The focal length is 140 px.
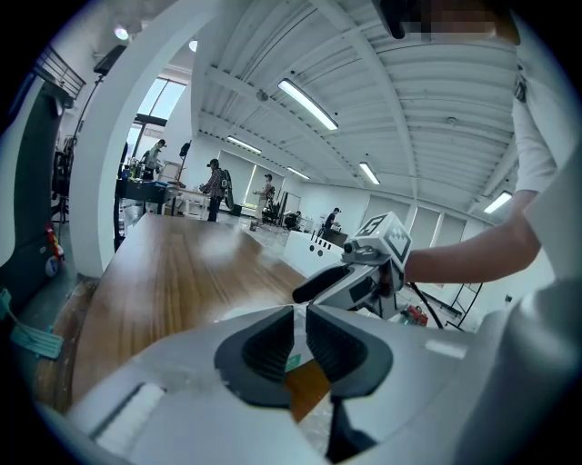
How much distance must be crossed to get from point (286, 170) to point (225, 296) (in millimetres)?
5168

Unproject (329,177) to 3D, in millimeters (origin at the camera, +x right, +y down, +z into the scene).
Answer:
(1275, -2146, 4718)

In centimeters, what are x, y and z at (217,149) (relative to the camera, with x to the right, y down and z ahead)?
(-289.5, -327.5, 427.6)

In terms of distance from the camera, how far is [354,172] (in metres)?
3.919

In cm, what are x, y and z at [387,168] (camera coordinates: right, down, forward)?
(252.8, -184.5, 309.9)

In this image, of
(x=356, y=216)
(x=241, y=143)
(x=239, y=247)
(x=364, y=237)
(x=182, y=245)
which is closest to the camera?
(x=364, y=237)

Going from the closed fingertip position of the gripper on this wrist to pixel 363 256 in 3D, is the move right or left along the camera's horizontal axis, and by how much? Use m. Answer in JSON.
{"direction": "right", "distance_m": 0.094}

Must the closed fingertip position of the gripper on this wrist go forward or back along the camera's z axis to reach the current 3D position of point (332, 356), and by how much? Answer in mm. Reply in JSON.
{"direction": "back", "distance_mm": 39}

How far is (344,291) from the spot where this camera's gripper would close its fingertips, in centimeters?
6.3

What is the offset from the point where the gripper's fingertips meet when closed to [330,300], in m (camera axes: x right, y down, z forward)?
(0.033, 0.020, 0.035)

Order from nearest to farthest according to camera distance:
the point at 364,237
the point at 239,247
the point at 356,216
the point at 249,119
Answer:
the point at 364,237 → the point at 239,247 → the point at 249,119 → the point at 356,216

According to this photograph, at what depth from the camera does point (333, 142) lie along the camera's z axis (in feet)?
9.529

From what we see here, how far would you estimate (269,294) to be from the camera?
1.156 feet

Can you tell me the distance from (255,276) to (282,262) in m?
0.193

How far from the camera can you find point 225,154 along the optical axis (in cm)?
442.7

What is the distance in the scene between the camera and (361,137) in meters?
2.348

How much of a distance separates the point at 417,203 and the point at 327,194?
3.105 metres

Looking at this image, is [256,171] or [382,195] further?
[256,171]

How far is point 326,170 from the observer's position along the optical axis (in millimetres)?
4524

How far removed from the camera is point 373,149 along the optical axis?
258.2 cm

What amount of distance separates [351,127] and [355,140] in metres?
0.437

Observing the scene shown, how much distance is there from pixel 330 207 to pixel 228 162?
13.838 ft

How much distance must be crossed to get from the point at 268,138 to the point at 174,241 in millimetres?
4376

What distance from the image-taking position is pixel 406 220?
12.095 ft

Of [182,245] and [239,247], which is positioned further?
[239,247]

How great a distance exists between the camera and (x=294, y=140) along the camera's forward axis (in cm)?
335.9

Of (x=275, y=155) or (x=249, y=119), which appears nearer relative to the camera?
(x=249, y=119)
